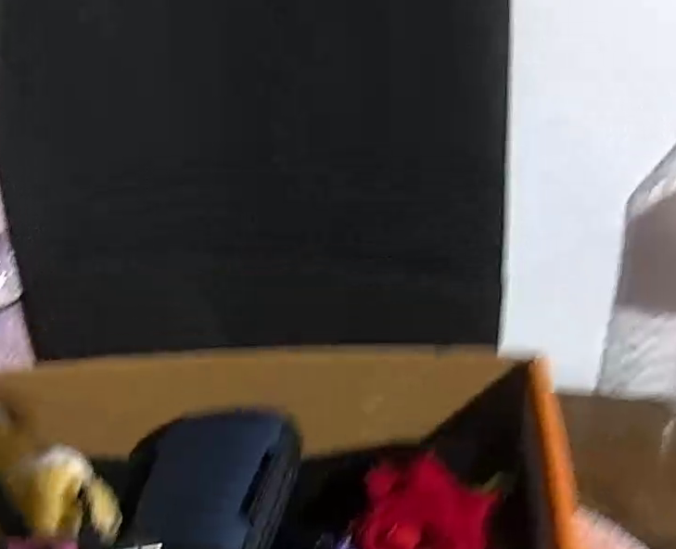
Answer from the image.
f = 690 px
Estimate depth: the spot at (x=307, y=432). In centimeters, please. It's 29.1 cm away.
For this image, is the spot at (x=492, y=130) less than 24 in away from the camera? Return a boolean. true
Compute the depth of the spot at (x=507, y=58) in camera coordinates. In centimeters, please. 25.5 cm.
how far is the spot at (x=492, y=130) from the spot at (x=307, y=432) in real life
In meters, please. Straight line: 0.148 m.
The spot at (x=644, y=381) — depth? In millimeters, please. Maybe 430 mm.
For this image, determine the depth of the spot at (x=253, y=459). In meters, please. 0.247 m, roughly.
